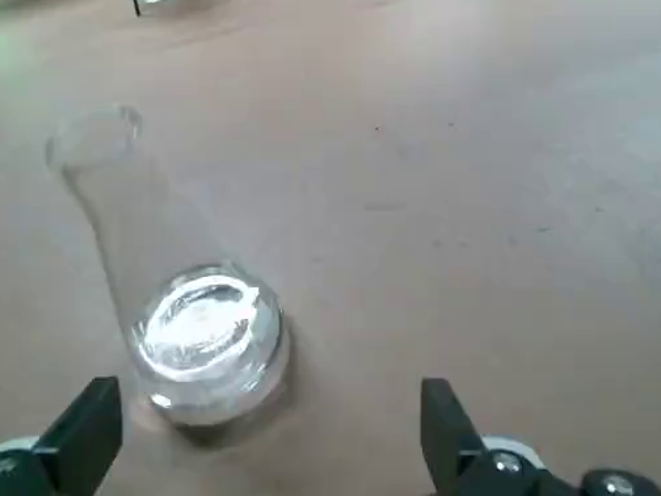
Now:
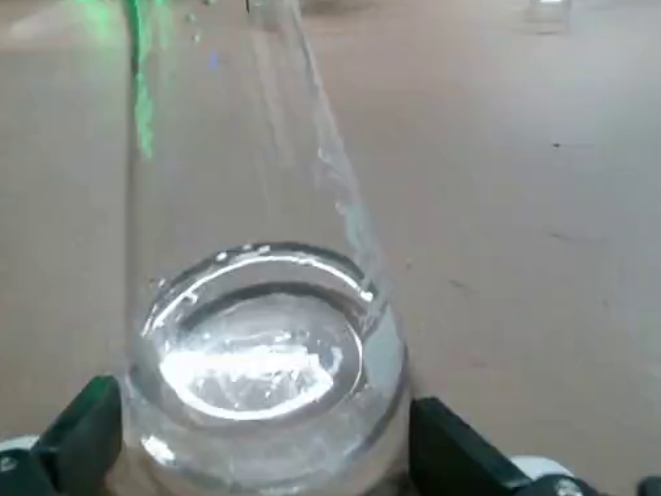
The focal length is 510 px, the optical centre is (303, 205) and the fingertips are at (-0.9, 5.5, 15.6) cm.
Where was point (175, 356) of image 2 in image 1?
[156, 350]
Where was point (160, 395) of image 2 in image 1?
[154, 373]
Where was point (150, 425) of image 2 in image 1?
[152, 389]
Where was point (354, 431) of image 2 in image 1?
[260, 359]
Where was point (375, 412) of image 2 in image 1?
[270, 346]
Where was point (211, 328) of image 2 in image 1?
[171, 328]
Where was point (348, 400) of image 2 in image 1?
[252, 344]
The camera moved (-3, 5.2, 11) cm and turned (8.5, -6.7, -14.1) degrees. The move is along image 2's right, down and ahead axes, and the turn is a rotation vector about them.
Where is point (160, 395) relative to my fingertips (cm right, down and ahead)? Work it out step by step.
Same point in image 1: (154, 373)
Lens distortion: small, but there's too little parallax to triangulate reliably
Depth by eye ≈ 14.3 cm
Right of the camera = (x − centre x) × depth / focal length = (160 − 303) × 14.3 / 510 = -4.0 cm
Down from the camera = (y − centre y) × depth / focal length = (395 − 205) × 14.3 / 510 = 5.3 cm
From the fingertips = (right, down, depth) − fingertips = (-4.0, 5.3, 14.3) − (-0.9, 5.5, 15.6) = (-3.1, -0.2, -1.3) cm
Between the fingers? maybe
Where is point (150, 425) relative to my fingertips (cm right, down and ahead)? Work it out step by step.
Same point in image 1: (152, 389)
Lens distortion: small
Corrected for the turn = (152, 389) rotated by (-8.5, 6.7, 14.1) degrees = (157, 434)
Shift in y = 434 − 425 = 9 px, too small to triangulate
Depth by eye ≈ 13.8 cm
Right of the camera = (x − centre x) × depth / focal length = (150 − 303) × 13.8 / 510 = -4.1 cm
Down from the camera = (y − centre y) × depth / focal length = (425 − 205) × 13.8 / 510 = 6.0 cm
From the fingertips = (right, down, depth) − fingertips = (-4.1, 6.0, 13.8) − (-0.9, 5.5, 15.6) = (-3.2, 0.5, -1.8) cm
Between the fingers? maybe
